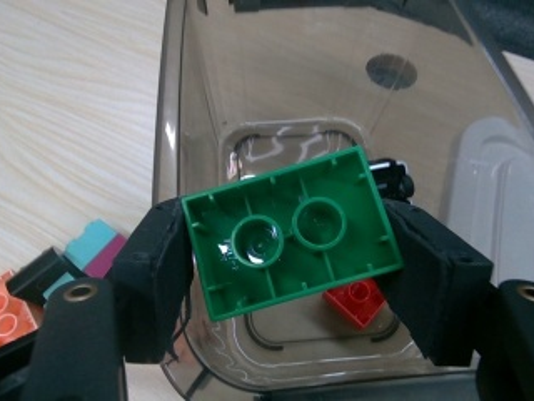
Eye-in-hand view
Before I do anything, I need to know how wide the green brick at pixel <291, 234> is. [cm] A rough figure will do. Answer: Roughly 3 cm.
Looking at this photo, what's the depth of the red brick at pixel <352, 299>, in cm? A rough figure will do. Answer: Roughly 23 cm.
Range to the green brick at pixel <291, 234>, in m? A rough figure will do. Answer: Roughly 0.08 m.
